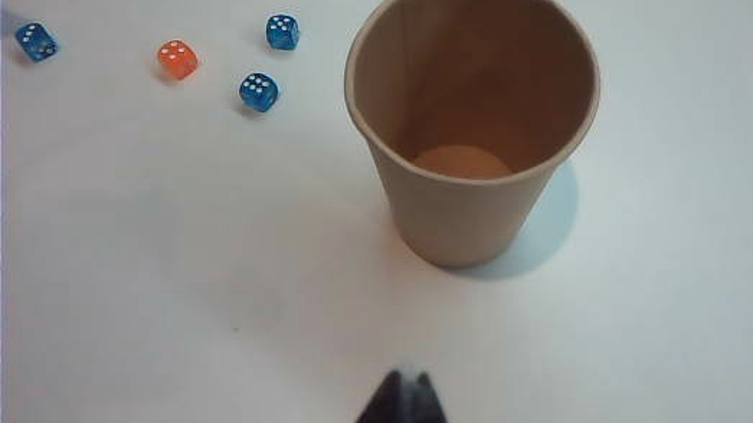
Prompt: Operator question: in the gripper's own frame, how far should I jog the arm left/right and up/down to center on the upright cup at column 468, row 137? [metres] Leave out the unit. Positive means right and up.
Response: [0.005, -0.070]

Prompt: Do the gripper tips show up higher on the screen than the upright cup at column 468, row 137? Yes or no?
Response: no

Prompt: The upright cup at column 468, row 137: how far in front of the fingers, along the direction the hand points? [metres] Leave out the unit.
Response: 0.171

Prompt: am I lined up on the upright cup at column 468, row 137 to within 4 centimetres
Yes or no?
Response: no

